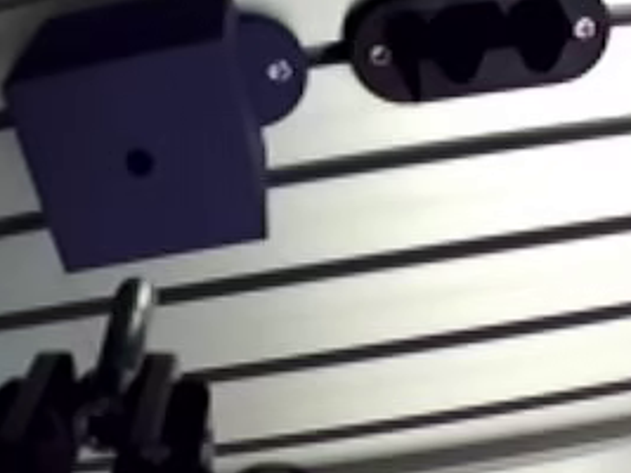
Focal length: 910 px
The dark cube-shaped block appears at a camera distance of 288 mm.
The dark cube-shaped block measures 76 mm across.
